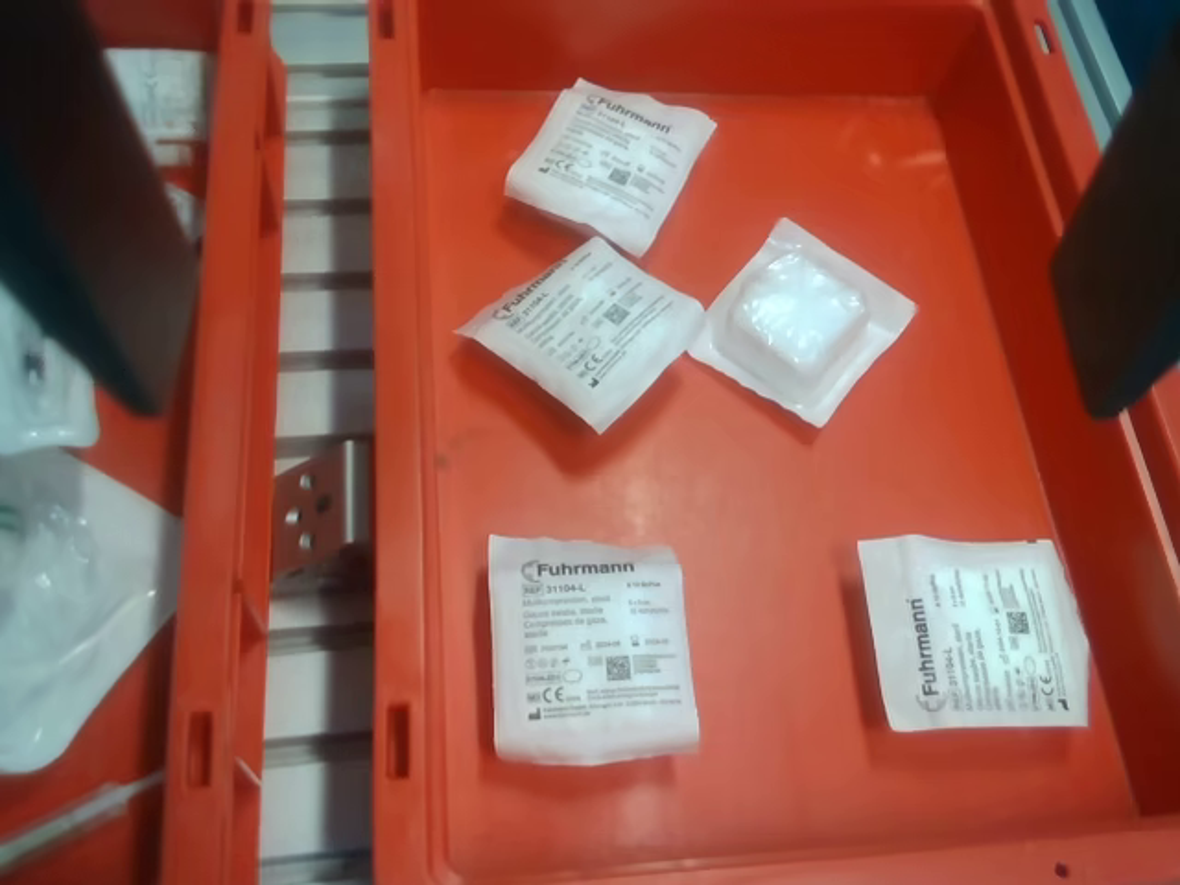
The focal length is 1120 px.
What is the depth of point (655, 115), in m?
0.515
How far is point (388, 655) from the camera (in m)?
0.342
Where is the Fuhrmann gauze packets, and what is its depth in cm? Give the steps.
Position in the image: (592, 644)
Opposite edges: (590, 543), (597, 764)
Span in pixels = sqrt((597 - 590)**2 + (764 - 543)**2) = 221 px
Actual span ~ 8.0 cm
Distance = focal length * actual span / span in pixels = 1120 * 8.0 / 221 = 40.5 cm
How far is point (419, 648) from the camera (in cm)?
34.4
